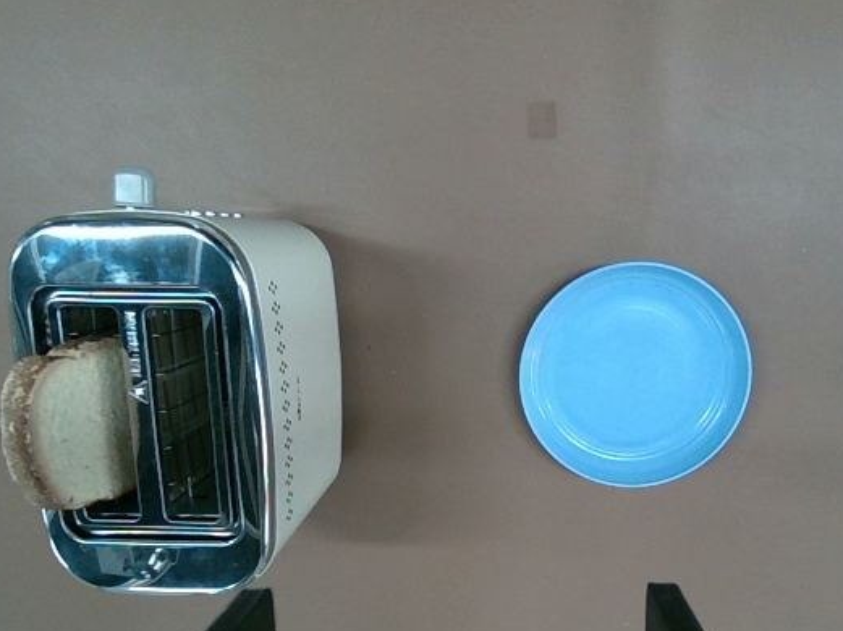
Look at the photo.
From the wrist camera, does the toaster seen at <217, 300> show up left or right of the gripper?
left
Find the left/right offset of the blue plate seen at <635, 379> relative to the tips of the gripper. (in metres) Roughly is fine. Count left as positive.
-0.12
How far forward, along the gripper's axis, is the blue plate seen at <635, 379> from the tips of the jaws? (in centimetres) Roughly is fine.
39
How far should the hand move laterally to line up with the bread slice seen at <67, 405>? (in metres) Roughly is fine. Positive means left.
+0.24
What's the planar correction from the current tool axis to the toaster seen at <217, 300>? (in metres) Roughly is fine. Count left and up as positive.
[+0.16, +0.08]
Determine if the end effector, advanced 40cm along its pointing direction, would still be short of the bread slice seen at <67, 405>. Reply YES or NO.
NO
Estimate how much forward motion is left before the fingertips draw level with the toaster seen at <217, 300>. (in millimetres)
213
